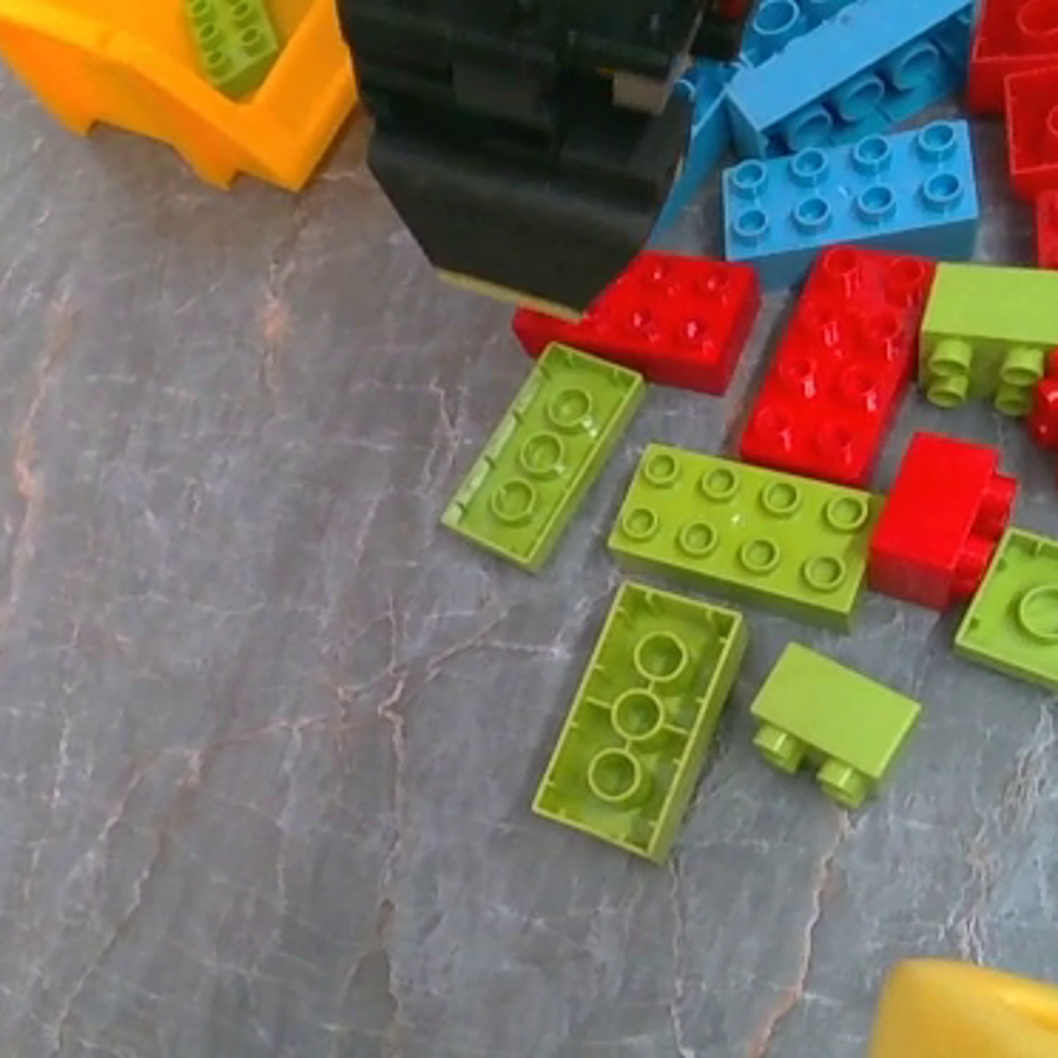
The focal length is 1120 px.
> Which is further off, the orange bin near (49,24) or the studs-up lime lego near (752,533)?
I think the orange bin.
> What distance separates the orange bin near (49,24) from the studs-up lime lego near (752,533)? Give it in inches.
About 11.4 in, straight-line.
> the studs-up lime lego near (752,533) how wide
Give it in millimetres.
Around 33 mm across.
